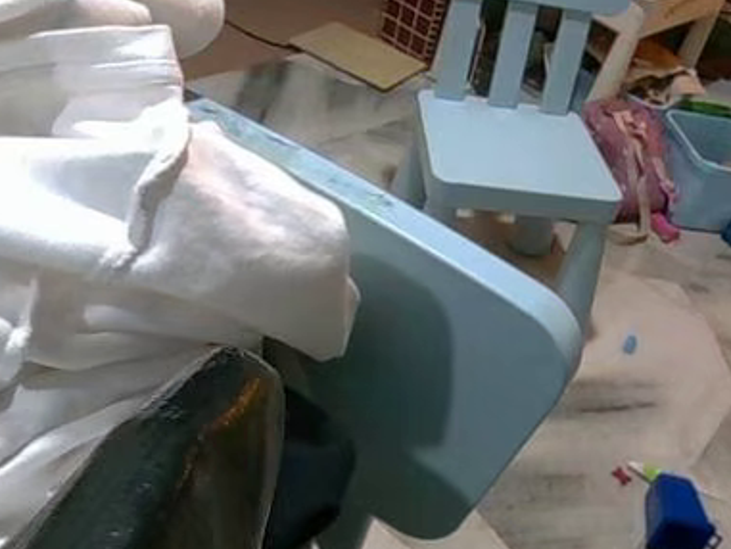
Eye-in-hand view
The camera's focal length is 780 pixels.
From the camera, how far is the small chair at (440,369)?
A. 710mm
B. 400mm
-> B.
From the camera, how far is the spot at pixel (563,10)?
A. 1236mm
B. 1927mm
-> A.
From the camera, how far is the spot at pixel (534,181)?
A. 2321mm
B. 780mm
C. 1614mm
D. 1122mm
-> D.
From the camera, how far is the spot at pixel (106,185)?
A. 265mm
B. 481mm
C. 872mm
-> A.
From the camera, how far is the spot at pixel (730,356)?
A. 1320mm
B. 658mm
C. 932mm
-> A.
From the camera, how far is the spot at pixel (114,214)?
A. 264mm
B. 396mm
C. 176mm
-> A.
